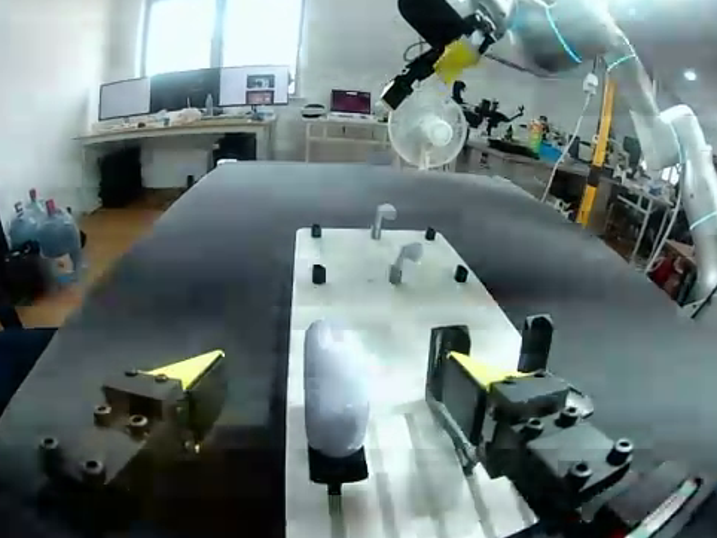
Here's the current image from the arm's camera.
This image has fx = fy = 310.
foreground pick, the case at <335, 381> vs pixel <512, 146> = case at <335, 381>
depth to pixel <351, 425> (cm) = 10
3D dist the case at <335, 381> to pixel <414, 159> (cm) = 120
